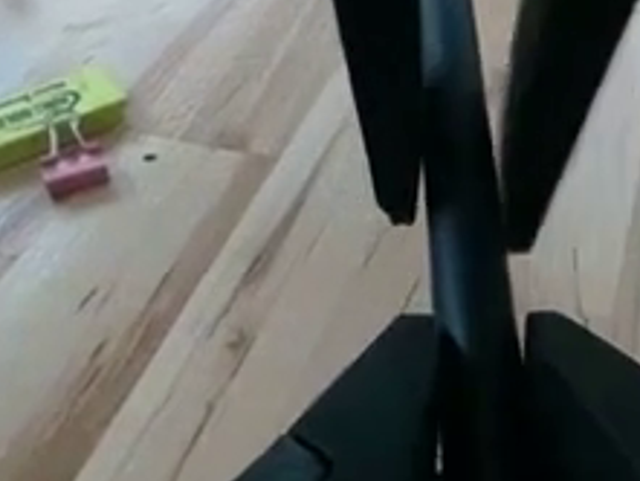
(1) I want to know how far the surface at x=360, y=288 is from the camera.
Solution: Roughly 20.3 cm
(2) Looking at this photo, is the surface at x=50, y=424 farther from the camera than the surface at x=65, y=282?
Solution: No
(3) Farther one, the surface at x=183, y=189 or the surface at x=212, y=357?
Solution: The surface at x=183, y=189
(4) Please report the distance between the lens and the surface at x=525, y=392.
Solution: Roughly 9.7 cm
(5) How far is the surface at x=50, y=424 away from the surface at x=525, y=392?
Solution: Roughly 11.4 cm
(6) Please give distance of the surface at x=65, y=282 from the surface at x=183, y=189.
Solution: Roughly 3.7 cm
